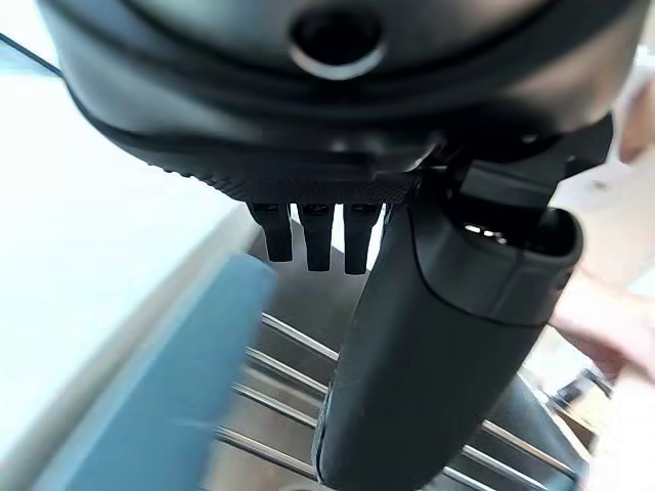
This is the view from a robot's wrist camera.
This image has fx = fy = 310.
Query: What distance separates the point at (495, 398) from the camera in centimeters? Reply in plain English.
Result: Looking through the camera, the point at (495, 398) is about 8.4 centimetres away.
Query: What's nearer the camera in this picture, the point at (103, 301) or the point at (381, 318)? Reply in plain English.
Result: Comparing how far the point at (103, 301) and the point at (381, 318) are from the camera, the nearer is the point at (381, 318).
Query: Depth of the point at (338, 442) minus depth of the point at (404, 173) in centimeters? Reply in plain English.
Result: Compared with the point at (404, 173), the point at (338, 442) is farther from the lens by 3.9 centimetres.
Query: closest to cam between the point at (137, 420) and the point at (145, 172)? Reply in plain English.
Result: Of the point at (137, 420) and the point at (145, 172), the camera is closer to the point at (137, 420).
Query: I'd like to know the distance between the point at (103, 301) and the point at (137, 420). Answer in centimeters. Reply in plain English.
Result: The 3D distance between the point at (103, 301) and the point at (137, 420) comes to 5.9 centimetres.
